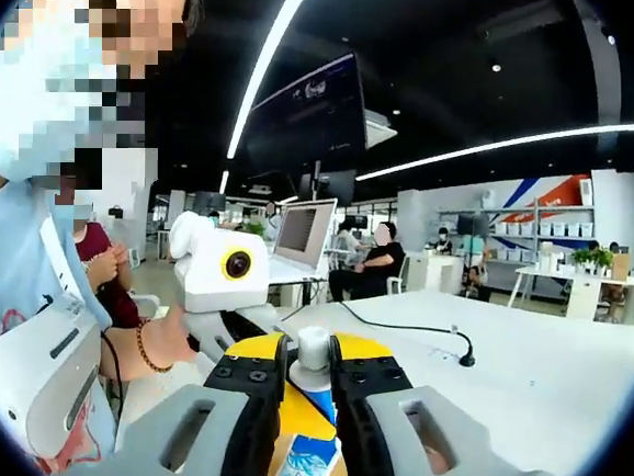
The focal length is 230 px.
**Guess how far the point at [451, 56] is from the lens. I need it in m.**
1.59

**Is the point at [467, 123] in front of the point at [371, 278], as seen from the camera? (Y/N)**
N

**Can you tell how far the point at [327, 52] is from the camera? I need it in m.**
1.94

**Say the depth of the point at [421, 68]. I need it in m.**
1.94

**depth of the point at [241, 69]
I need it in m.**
2.14

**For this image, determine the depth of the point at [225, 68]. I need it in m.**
2.09

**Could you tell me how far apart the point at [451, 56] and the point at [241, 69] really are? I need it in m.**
2.42

